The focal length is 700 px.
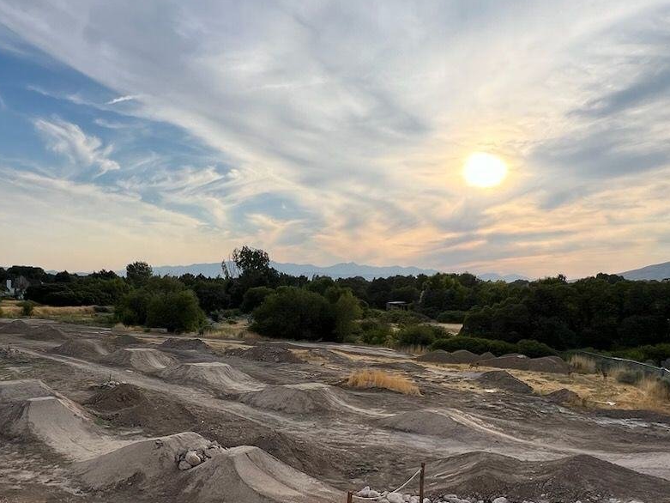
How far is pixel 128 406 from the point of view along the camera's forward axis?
79.2 feet

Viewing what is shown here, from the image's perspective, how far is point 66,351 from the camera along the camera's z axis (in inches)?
1594

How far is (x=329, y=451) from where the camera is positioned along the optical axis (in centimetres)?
1961

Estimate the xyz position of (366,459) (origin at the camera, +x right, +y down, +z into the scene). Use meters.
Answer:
(0.87, 5.93, 19.39)

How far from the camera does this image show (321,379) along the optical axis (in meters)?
34.4

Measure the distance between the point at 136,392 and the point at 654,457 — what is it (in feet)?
55.8

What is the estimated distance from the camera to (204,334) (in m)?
60.8

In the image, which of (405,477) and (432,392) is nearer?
(405,477)

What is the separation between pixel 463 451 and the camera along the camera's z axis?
20.0m

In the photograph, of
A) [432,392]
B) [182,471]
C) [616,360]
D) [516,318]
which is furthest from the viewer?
[516,318]

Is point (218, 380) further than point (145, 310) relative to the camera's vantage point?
No

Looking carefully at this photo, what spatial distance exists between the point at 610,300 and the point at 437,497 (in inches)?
1705

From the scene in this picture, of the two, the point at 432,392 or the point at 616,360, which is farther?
the point at 616,360

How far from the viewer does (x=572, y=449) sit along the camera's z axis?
21933mm

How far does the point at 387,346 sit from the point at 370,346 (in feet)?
4.46

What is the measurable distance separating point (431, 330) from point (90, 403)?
35.9 m

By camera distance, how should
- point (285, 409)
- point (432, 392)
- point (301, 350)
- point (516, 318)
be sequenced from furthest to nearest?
point (516, 318), point (301, 350), point (432, 392), point (285, 409)

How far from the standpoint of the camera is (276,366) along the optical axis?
130 ft

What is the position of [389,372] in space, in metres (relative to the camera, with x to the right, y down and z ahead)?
(2.63, 6.16, 34.67)

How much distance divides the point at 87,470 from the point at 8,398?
699cm

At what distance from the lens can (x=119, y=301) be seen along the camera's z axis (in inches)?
2673

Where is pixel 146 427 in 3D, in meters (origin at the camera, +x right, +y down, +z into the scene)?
(-6.39, 5.96, 22.68)

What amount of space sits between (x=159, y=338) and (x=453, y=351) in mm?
22349
